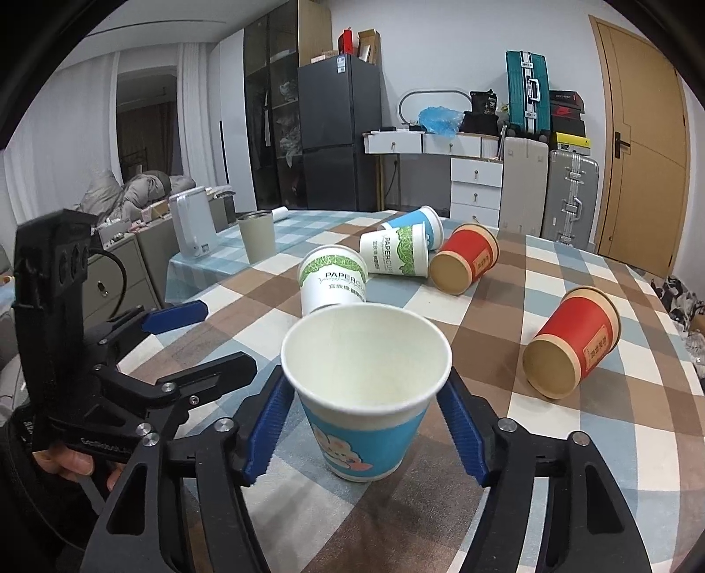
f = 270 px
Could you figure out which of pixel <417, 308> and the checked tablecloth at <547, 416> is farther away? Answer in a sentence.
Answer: Of pixel <417, 308> and the checked tablecloth at <547, 416>, the one with the larger depth is pixel <417, 308>.
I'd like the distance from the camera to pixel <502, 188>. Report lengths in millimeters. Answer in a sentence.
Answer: The range from the camera to pixel <502, 188> is 1487 millimeters.
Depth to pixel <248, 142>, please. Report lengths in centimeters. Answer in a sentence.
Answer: In this image, the depth of pixel <248, 142> is roughly 274.3 centimeters.
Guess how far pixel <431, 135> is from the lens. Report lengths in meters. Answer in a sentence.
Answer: In camera coordinates, pixel <431, 135> has a depth of 1.575 meters.
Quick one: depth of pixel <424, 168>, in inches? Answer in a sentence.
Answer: The estimated depth of pixel <424, 168> from the camera is 86.2 inches.
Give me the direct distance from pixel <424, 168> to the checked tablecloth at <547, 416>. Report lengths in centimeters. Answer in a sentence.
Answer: In the real scene, pixel <424, 168> and the checked tablecloth at <547, 416> are separated by 244.4 centimeters, point to point.
